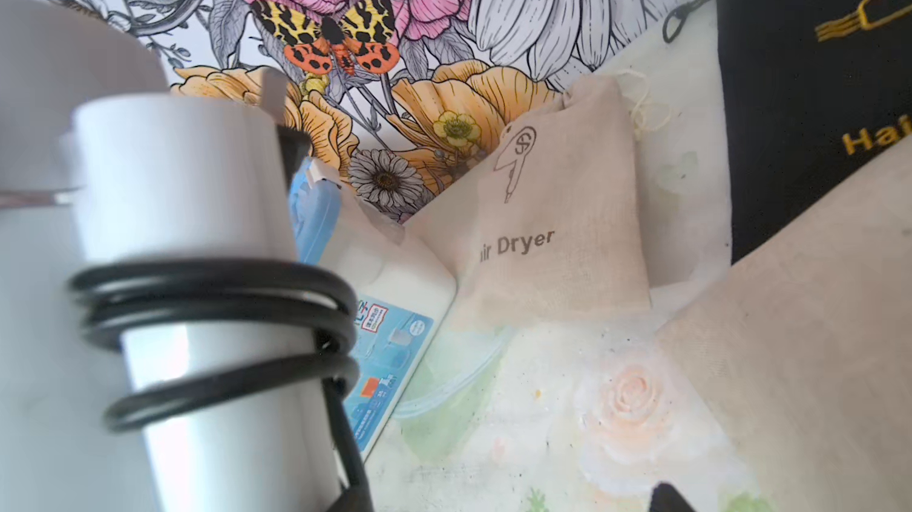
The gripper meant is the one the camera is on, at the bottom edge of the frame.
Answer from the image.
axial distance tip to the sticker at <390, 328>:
30.2 centimeters.
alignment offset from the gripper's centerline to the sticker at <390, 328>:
Left by 12.4 centimeters / down by 15.6 centimeters.
